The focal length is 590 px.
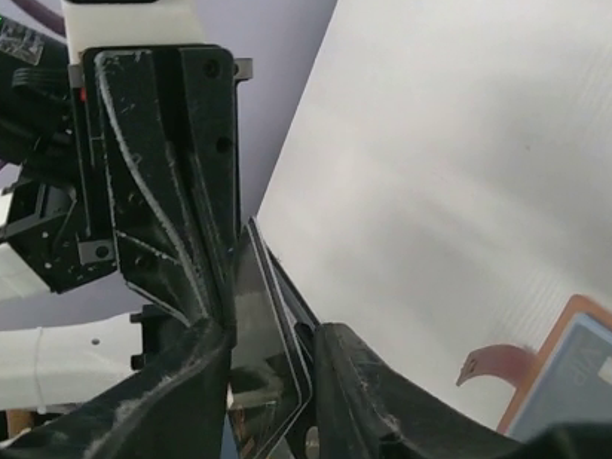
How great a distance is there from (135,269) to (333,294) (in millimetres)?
297

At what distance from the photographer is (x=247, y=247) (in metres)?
0.220

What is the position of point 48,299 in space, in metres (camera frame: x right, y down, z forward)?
(-0.335, 0.090, 0.737)

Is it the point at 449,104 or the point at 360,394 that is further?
the point at 449,104

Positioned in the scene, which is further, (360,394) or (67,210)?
(67,210)

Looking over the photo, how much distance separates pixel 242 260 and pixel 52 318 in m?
0.625

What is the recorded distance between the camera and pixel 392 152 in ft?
1.604

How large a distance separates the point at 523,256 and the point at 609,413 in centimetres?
10.3

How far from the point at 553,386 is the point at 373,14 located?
405 millimetres

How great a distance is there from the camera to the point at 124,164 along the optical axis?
9.21 inches

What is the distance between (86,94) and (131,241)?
6.2 cm

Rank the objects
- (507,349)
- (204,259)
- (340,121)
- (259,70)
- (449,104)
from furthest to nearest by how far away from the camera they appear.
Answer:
(259,70) > (340,121) > (449,104) > (507,349) > (204,259)

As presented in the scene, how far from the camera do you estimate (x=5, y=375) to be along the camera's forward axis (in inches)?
16.71

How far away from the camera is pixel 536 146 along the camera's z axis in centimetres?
35.4

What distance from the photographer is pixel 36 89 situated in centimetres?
29.2

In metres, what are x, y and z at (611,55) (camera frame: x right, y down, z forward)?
(0.164, -0.093, 0.324)

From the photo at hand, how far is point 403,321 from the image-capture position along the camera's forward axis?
1.398ft

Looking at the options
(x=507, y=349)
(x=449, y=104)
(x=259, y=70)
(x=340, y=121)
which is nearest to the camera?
(x=507, y=349)

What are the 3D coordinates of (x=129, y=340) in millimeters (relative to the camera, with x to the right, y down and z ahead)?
(-141, 89, 458)

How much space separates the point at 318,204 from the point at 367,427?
514 millimetres

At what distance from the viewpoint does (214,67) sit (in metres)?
0.241

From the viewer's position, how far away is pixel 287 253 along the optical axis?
2.053ft

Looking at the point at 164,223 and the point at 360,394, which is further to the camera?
the point at 164,223
